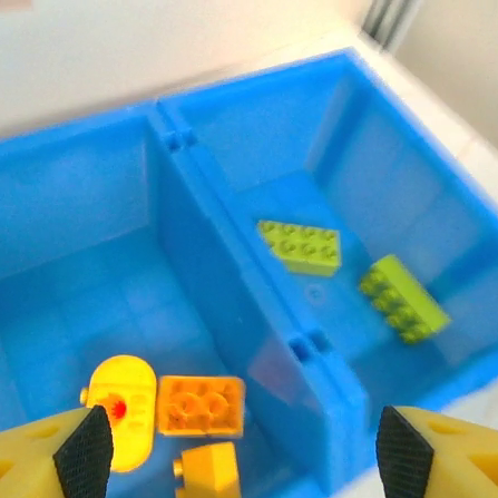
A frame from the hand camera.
To reach the blue tray at column 51, row 251, which way would the orange-yellow lego at column 195, row 406 need to slide across the image, right or left? Answer: Left.
Does the orange-yellow lego at column 195, row 406 need to move down or up in the image so that it reaches the blue tray at column 51, row 251? Answer: Up.
Does a forward translation of 20 cm carry the gripper's fingertips past the point level with the orange-yellow lego at column 195, row 406? Answer: Yep.
